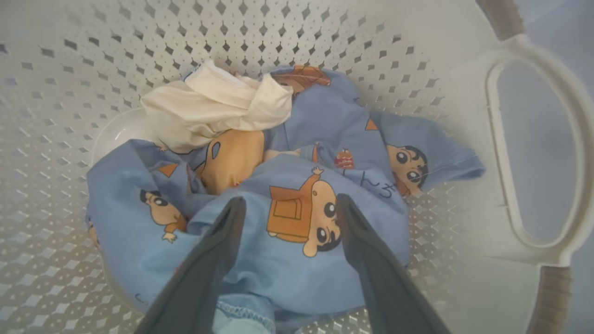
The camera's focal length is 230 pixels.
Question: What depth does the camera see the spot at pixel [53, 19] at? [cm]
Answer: The spot at pixel [53, 19] sits about 8.8 centimetres away.

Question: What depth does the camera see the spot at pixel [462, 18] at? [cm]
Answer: The spot at pixel [462, 18] sits about 10.6 centimetres away.

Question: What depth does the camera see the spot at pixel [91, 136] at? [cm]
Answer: The spot at pixel [91, 136] sits about 15.5 centimetres away.

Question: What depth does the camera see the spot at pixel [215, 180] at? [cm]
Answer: The spot at pixel [215, 180] sits about 16.2 centimetres away.

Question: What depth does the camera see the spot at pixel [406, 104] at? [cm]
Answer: The spot at pixel [406, 104] sits about 15.9 centimetres away.

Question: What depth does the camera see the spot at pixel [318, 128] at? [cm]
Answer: The spot at pixel [318, 128] sits about 16.6 centimetres away.

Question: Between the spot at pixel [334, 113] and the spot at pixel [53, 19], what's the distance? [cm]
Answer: They're about 15.4 centimetres apart.

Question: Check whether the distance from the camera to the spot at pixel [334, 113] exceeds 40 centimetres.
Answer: No.

